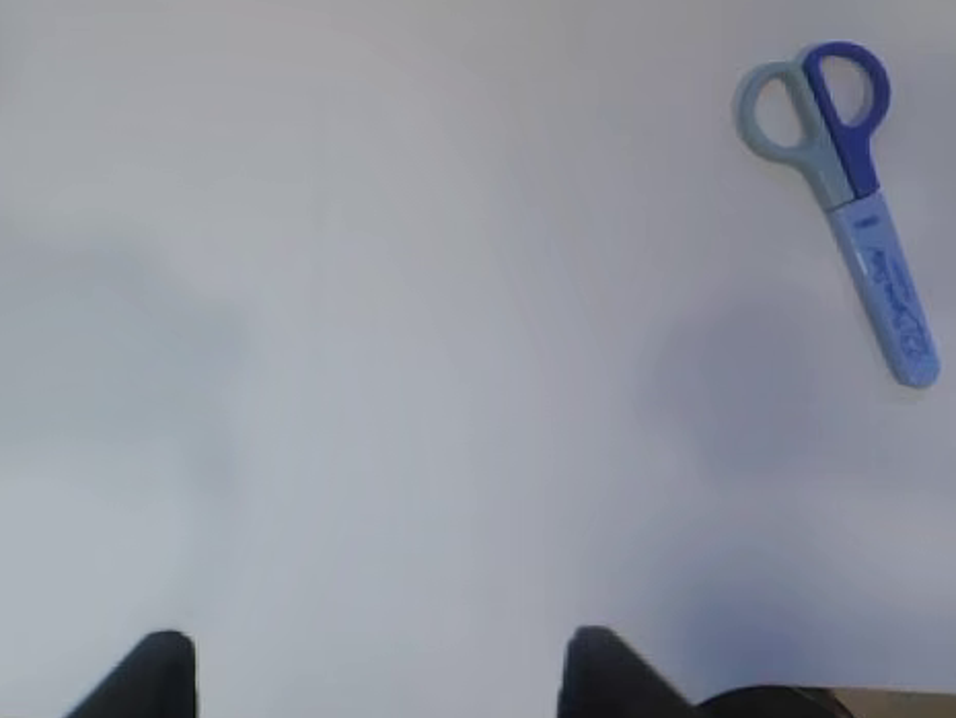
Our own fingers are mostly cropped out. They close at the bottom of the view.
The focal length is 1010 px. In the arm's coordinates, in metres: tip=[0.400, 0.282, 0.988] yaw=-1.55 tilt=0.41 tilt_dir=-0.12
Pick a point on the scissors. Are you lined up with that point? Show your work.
Scissors: at (831, 153)
Going straight down, the gripper lands at: (326, 547)
Gap right in the image ≈ 0.172 m
Gap up in the image ≈ 0.137 m
Image right, in the arm's axes = (cos(yaw), sin(yaw)) = (cos(-1.55), sin(-1.55)) = (0.021, -1.000)
Image up, in the arm's axes = (-sin(yaw), cos(yaw)) = (1.000, 0.021)
Move = gap right * image right + gap up * image up = 0.172 * (0.021, -1.000) + 0.137 * (1.000, 0.021) = (0.141, -0.169) m
Goal = tip + move = (0.400, 0.282) + (0.141, -0.169) = (0.541, 0.113) m
Length of the move = sqrt(0.141^2 + (-0.169)^2) = 0.220 m
Lined up (within 0.02 m)? 0.220 >= 0.02, so no
